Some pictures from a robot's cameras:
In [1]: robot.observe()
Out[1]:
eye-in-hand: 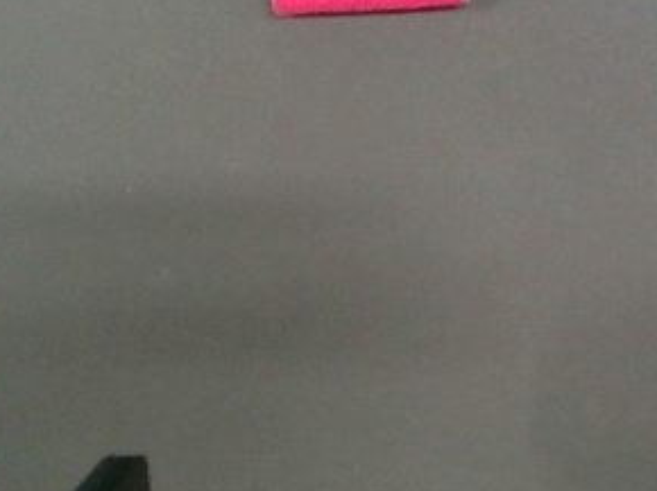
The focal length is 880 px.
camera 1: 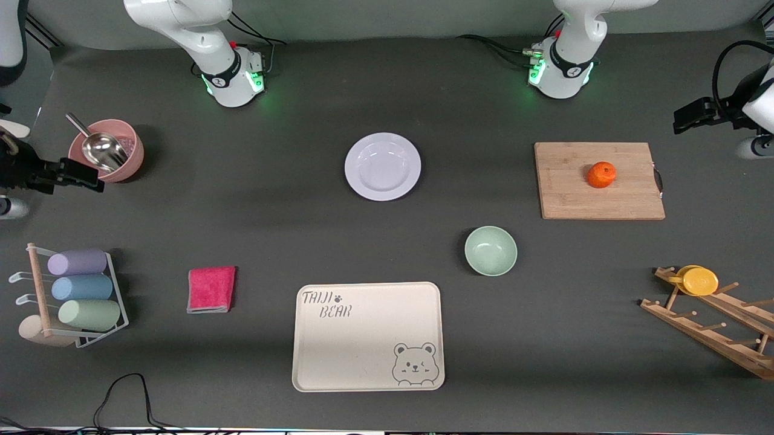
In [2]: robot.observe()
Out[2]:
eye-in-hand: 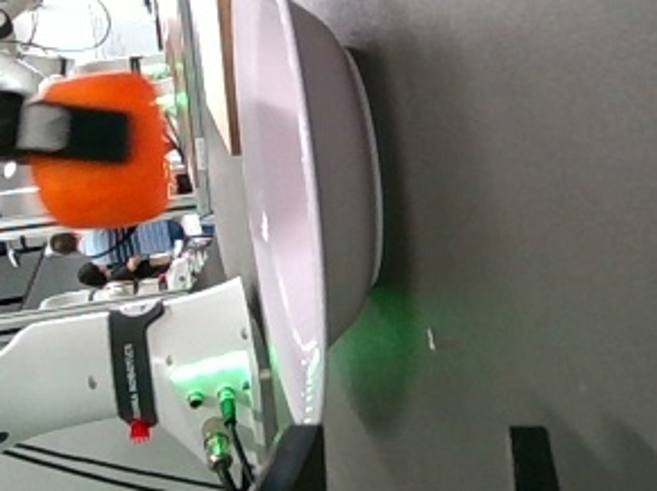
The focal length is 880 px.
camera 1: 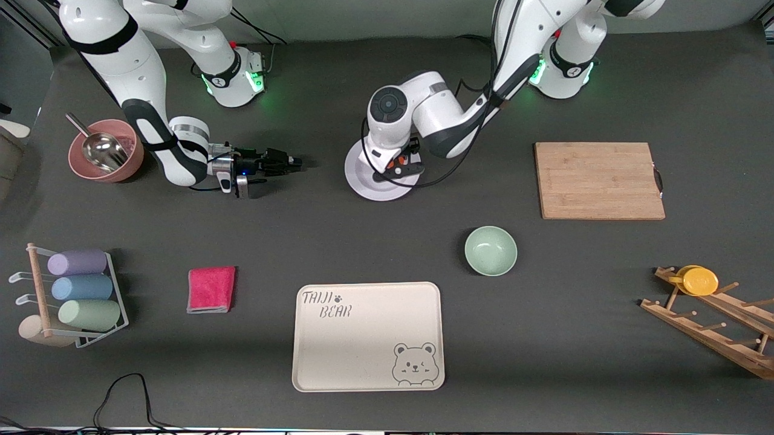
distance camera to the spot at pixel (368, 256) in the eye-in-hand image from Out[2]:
33cm.
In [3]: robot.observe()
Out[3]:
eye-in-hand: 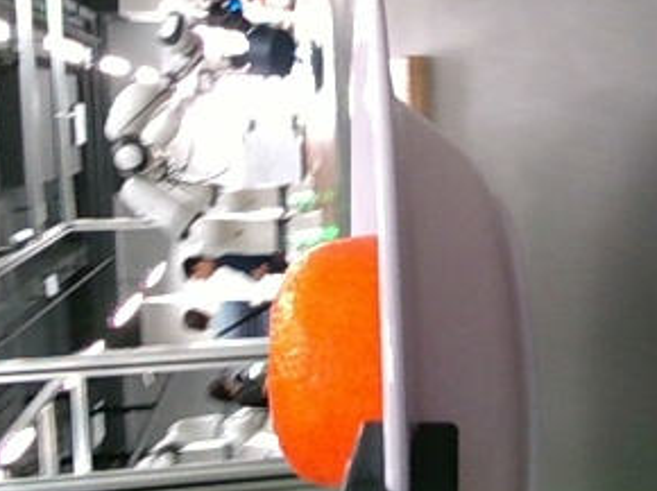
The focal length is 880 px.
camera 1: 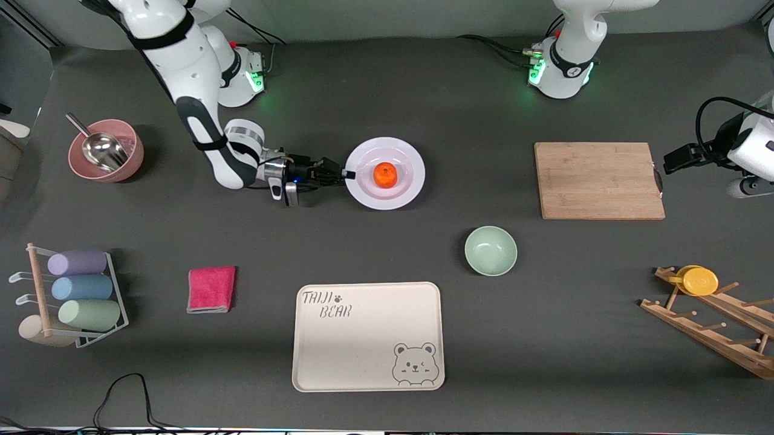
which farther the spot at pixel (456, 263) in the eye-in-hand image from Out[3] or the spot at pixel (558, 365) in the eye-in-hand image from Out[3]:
The spot at pixel (558, 365) in the eye-in-hand image from Out[3].
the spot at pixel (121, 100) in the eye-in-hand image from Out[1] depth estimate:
58cm.
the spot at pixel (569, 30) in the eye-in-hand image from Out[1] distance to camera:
53cm.
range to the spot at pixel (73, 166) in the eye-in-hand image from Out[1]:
60cm.
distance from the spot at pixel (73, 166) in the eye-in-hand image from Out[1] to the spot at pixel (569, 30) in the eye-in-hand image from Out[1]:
34cm.
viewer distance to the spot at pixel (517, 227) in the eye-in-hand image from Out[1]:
57cm.
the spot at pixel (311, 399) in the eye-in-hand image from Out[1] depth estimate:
63cm.
